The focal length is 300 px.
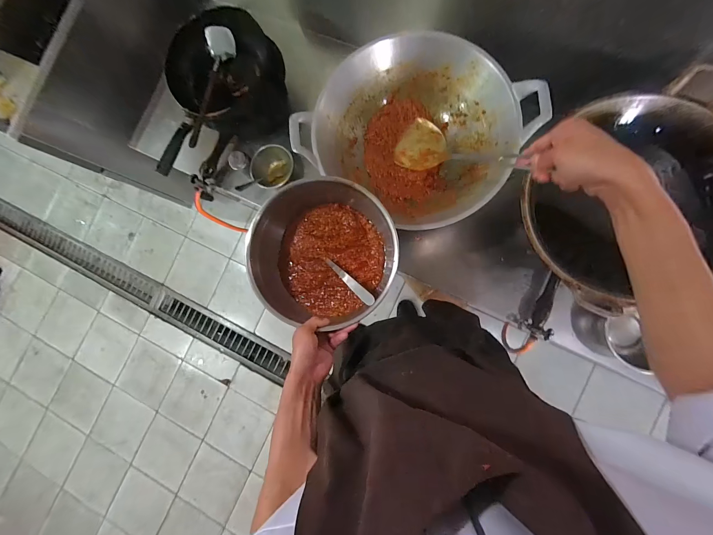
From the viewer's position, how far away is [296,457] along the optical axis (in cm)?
41.5

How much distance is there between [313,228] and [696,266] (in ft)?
1.68

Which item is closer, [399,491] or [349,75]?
[399,491]

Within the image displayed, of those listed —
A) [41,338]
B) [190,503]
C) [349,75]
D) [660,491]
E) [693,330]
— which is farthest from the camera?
[41,338]

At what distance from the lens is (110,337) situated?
5.694 ft

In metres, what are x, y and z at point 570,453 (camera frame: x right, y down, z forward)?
(0.157, 0.137, 0.221)

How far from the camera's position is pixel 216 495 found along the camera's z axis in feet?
5.30

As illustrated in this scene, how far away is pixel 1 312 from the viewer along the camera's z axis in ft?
5.93

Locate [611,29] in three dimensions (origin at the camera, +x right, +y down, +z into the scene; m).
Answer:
(0.701, -0.655, 0.823)

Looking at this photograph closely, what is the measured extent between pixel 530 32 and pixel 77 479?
9.945 feet

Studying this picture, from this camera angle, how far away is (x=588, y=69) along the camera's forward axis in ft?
2.96

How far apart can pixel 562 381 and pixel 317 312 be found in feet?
4.03

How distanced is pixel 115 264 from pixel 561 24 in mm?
2313

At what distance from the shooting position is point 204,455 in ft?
5.27

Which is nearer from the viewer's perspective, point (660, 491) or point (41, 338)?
point (660, 491)

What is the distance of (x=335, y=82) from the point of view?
0.67 metres

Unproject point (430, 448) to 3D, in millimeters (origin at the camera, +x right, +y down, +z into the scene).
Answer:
(53, 128, 212)

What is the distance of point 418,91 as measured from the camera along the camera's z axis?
73.7 centimetres

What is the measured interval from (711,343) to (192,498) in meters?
2.15

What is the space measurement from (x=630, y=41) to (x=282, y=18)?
39.52 inches

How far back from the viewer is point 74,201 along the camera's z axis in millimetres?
1754

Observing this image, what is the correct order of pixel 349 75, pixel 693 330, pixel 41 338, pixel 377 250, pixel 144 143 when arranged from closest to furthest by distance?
pixel 693 330 → pixel 377 250 → pixel 349 75 → pixel 144 143 → pixel 41 338

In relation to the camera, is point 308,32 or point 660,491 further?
point 308,32
